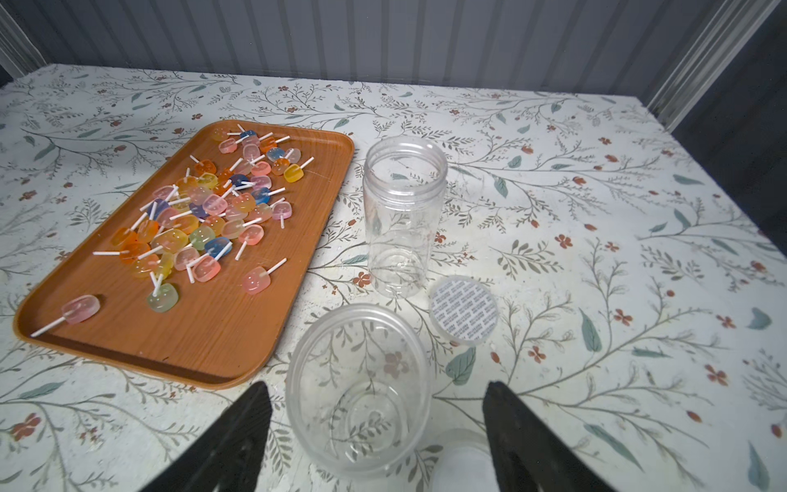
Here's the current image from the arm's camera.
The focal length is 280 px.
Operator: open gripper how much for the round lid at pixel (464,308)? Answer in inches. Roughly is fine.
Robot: My estimate is 2 inches.
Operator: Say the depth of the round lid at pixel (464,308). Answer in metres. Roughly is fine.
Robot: That's 0.22 metres.
